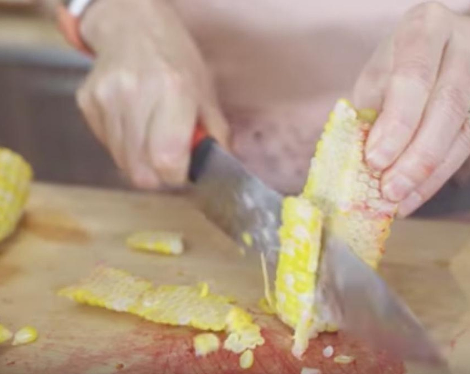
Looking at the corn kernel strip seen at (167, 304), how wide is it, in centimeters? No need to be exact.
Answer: It measures about 2cm.
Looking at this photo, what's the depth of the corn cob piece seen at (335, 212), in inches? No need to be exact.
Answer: It's 29in away.
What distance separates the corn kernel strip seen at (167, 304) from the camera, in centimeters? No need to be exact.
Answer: Looks like 78cm.
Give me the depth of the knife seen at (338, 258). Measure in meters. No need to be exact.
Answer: The camera is 0.73m from the knife seen at (338, 258).
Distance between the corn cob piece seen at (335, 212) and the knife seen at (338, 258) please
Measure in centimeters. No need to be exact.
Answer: Best guess: 3cm.
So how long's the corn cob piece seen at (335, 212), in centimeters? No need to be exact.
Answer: 14cm or so.
